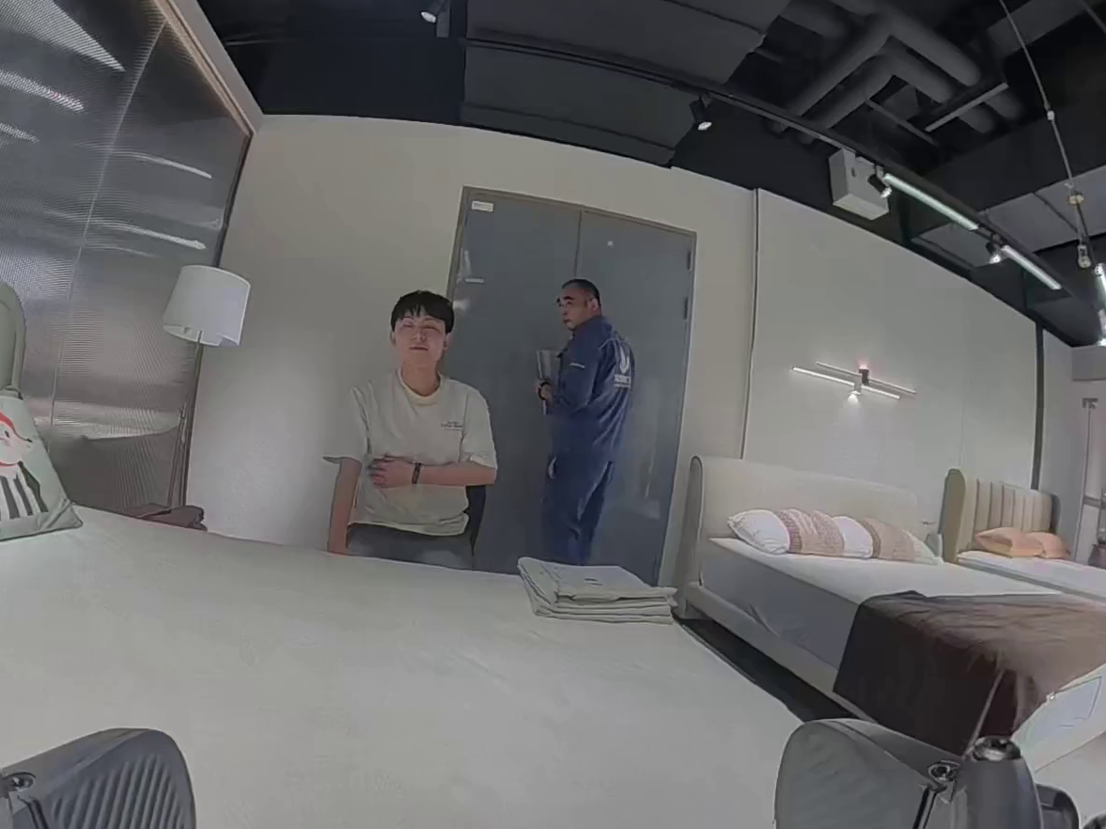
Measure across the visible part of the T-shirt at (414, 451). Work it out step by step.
Physical span ≈ 44.6 cm
Endpoints: (340, 440), (496, 464)
Apparent span = √((496 − 340)² + (464 − 440)²) = 158 px
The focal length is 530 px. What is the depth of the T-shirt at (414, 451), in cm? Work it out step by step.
Distance = focal length × physical span / apparent span = 530 × 44.6 / 158 = 149.6 cm
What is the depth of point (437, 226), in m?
2.81
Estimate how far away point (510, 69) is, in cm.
223.8
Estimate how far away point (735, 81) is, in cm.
279.5
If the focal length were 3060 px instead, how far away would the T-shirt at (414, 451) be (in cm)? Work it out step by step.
Distance = focal length × physical span / apparent span = 3060 × 44.6 / 158 = 863.8 cm
